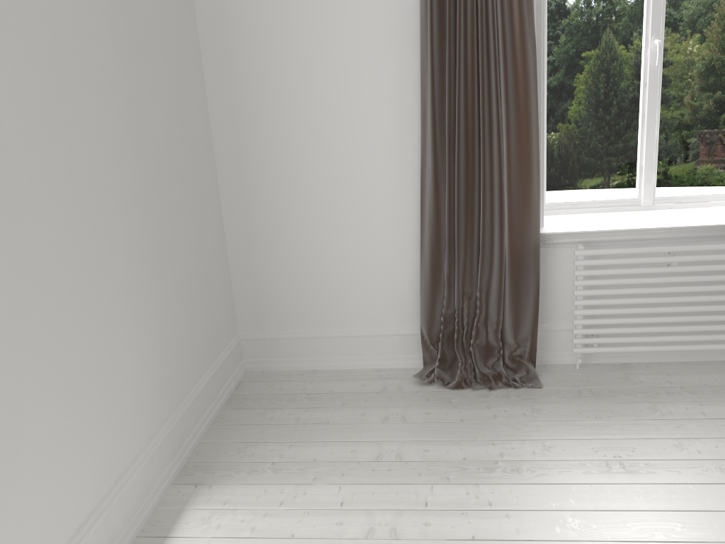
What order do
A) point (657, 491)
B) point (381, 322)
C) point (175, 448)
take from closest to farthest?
point (657, 491) → point (175, 448) → point (381, 322)

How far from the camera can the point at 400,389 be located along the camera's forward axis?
2942mm

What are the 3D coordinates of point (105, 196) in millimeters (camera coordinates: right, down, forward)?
(-814, -239, 1991)

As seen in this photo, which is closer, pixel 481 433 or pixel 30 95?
pixel 30 95

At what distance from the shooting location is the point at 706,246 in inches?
109

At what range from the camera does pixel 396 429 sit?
102 inches

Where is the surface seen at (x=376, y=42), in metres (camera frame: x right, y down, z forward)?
(0.06, -1.02, 2.78)

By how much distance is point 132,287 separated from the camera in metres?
2.14

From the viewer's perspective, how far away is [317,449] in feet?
8.15

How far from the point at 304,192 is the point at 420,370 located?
1046 mm

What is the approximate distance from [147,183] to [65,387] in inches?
33.2

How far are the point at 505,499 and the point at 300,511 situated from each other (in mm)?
689

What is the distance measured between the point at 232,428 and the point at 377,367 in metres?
0.82

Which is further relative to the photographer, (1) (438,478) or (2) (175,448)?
(2) (175,448)

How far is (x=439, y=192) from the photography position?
2814mm

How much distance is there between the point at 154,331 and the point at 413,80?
5.08 ft

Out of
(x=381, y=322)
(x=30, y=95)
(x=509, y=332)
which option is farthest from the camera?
(x=381, y=322)

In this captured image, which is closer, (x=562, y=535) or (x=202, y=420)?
(x=562, y=535)

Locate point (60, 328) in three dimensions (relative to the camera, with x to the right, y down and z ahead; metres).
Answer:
(-0.83, 0.15, 1.72)

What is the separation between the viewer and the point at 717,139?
10.1 ft

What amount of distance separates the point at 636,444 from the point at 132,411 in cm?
183

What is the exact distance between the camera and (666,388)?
2762 millimetres

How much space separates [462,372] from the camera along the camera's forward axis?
9.55ft
